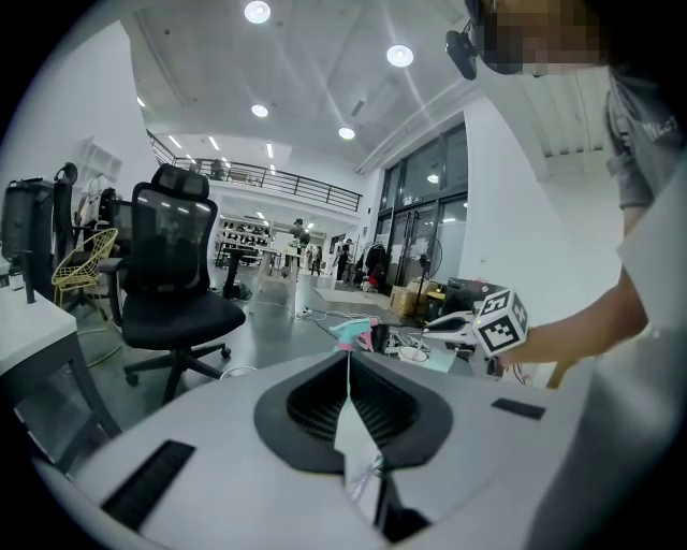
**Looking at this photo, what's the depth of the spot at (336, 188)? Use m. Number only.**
5.91

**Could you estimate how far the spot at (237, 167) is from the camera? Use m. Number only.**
4.89

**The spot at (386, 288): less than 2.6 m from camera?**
no

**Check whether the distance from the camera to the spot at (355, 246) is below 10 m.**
yes

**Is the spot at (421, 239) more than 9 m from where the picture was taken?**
no

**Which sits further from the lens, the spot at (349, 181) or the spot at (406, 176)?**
spot at (349, 181)

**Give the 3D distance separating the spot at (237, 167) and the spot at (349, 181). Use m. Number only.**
4.49

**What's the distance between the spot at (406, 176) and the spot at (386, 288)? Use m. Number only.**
3.59

